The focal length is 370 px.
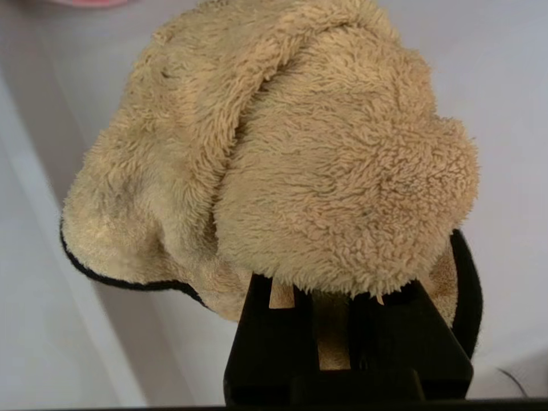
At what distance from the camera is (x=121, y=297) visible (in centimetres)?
24.3

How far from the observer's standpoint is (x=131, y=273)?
0.108 meters

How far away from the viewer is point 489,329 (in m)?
0.279

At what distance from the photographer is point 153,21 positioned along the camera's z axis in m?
0.252

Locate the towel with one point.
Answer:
(291,154)
